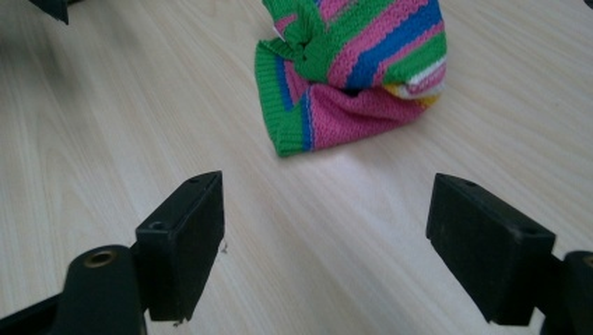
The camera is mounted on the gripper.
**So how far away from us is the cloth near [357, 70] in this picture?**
0.175 metres.

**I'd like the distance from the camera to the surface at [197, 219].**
0.075 metres.

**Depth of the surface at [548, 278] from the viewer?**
0.064 metres.

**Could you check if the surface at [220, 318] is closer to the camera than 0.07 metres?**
No.

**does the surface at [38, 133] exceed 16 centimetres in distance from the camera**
Yes.

